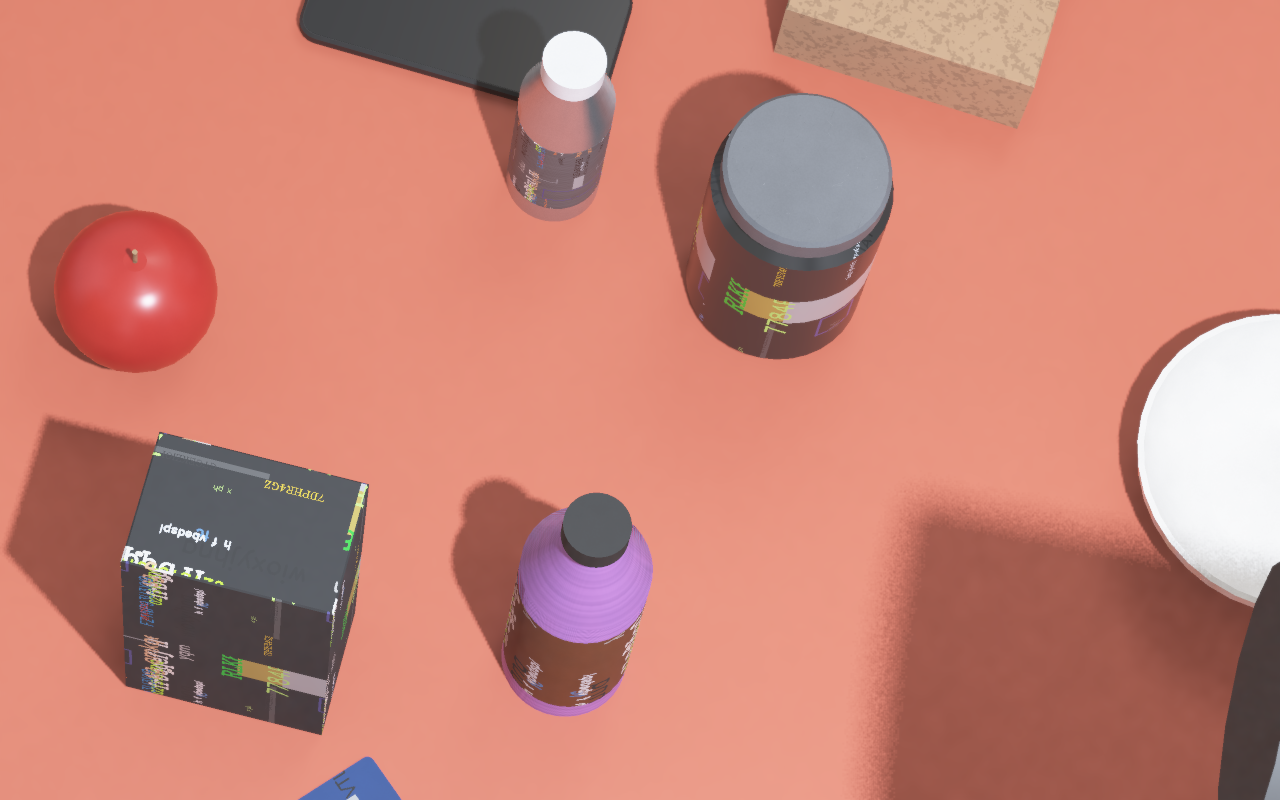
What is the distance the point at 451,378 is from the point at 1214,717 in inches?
15.71

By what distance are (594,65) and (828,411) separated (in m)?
0.215

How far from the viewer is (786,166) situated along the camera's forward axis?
1946mm

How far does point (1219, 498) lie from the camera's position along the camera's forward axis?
204.4cm

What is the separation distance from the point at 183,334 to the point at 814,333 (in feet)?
0.990

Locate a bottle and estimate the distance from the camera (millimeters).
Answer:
[576,606], 1850 millimeters

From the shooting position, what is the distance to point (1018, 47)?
207.7 cm

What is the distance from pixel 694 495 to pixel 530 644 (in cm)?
15.4

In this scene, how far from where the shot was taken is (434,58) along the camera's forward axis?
2087mm

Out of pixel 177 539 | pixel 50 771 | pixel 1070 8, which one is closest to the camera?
pixel 177 539

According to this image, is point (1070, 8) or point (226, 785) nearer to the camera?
point (226, 785)

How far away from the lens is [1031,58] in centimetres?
207.5

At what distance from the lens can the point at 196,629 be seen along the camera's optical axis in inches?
73.22

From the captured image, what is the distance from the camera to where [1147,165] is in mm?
2113

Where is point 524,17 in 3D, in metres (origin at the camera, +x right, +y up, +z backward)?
(-0.058, 0.190, -2.101)

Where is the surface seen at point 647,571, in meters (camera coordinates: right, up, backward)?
(0.003, -0.076, -1.866)

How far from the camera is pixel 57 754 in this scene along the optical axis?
1942mm

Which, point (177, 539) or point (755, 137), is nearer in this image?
point (177, 539)
